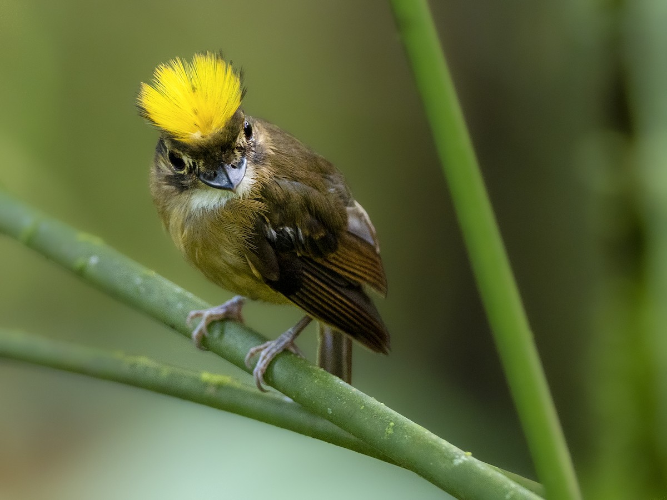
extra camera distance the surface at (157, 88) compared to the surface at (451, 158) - 1.9 inches
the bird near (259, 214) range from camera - 10.3 inches
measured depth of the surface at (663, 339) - 10.8 inches
